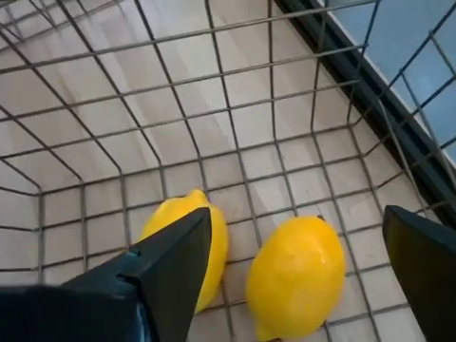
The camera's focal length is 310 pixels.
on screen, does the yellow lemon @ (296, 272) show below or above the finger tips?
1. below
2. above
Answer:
1. below
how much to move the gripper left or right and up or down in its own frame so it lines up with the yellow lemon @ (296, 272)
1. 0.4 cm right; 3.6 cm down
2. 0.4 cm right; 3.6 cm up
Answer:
1. 0.4 cm right; 3.6 cm down
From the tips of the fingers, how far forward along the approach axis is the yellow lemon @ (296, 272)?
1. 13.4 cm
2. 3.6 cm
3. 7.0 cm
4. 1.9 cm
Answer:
4. 1.9 cm
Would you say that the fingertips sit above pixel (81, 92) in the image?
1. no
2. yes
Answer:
1. no
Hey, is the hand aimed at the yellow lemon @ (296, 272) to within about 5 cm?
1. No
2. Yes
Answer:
2. Yes
